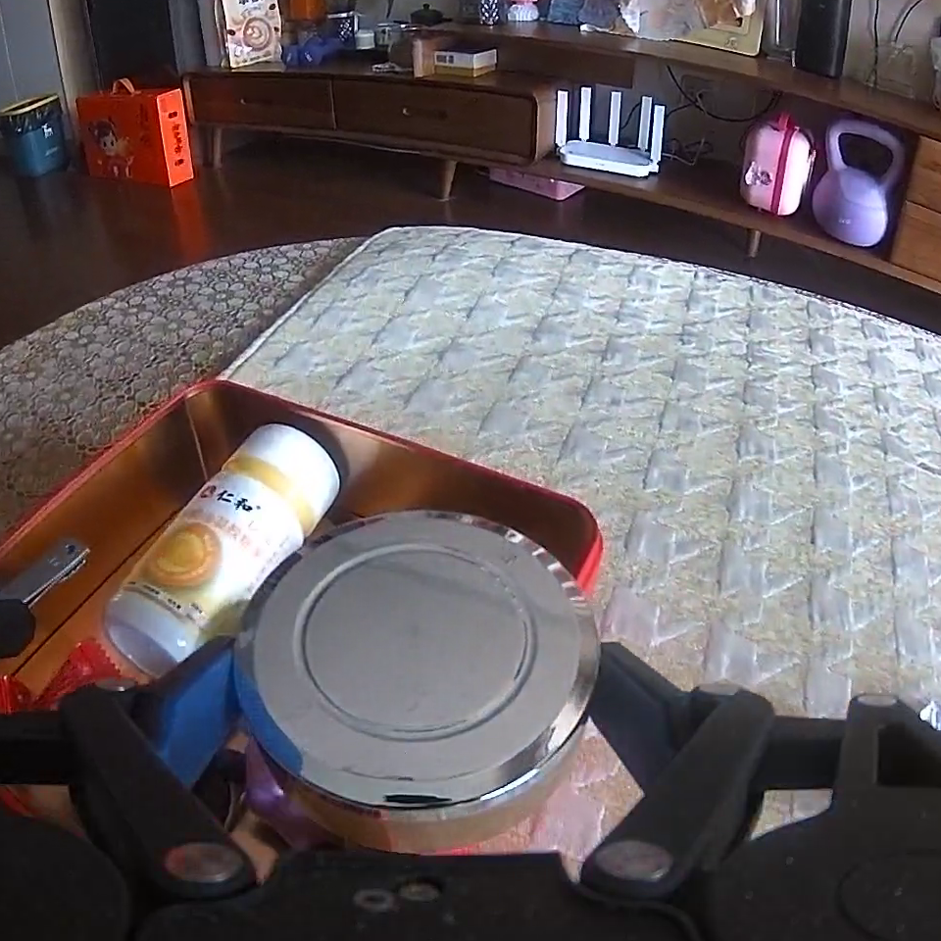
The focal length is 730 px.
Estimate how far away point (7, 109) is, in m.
2.215
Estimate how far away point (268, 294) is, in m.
0.493
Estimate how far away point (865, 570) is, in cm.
28.7
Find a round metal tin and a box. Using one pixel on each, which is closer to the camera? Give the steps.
Round metal tin: pixel (417, 660), depth ≈ 11.0 cm
Box: pixel (133, 128), depth ≈ 196.7 cm
Comparison: 11.0 < 196.7
Answer: round metal tin
